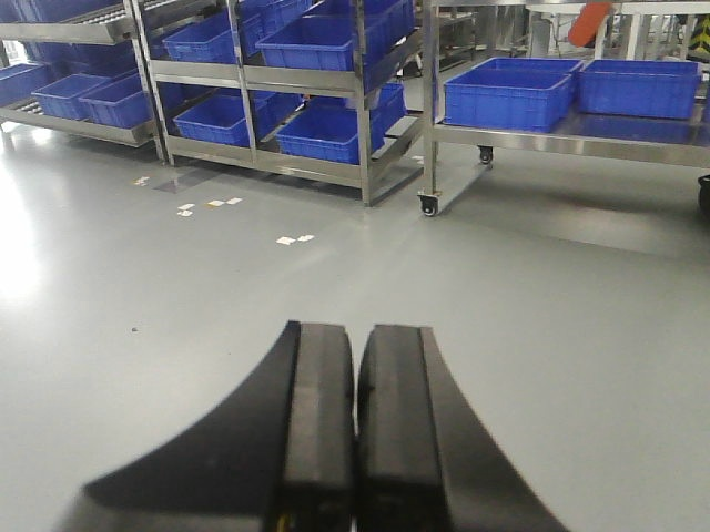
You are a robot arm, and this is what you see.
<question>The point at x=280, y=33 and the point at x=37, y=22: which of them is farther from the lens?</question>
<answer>The point at x=37, y=22.</answer>
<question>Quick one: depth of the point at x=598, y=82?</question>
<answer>About 210 cm.</answer>
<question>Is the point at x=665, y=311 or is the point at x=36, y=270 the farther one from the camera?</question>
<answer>The point at x=36, y=270.</answer>
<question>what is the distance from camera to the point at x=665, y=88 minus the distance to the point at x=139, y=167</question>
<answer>About -110 cm.</answer>
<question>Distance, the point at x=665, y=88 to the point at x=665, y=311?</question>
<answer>About 90 cm.</answer>
